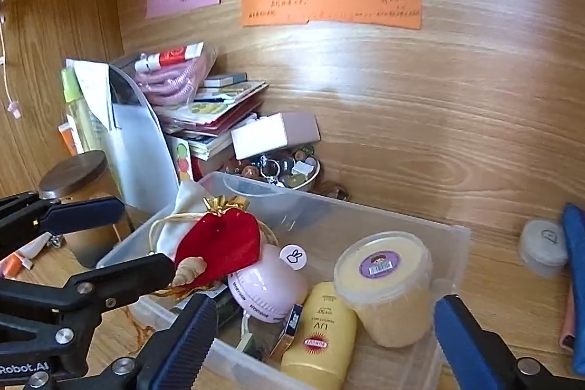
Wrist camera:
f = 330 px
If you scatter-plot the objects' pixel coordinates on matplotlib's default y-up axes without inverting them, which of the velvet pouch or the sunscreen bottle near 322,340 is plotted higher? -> the sunscreen bottle
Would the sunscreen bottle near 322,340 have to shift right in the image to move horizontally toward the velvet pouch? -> no
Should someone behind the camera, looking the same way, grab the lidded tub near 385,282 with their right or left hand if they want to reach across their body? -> left
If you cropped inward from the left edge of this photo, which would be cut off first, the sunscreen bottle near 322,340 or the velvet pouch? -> the velvet pouch
